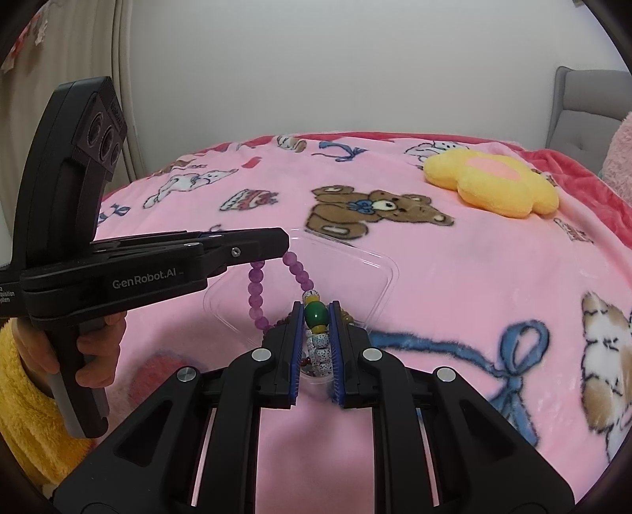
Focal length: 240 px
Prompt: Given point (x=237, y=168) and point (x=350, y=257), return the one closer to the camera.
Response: Point (x=350, y=257).

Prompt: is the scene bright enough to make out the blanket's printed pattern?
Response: Yes, the lighting is soft and even, and the printed pattern is easy to make out.

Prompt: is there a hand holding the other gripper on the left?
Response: Yes, a hand is wrapped around its handle.

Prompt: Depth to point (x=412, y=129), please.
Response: 100.7 centimetres.

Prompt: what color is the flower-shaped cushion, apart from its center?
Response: yellow

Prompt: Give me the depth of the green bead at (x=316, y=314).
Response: 11.5 centimetres.

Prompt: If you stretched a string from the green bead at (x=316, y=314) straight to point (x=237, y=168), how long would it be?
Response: 67.2 centimetres.

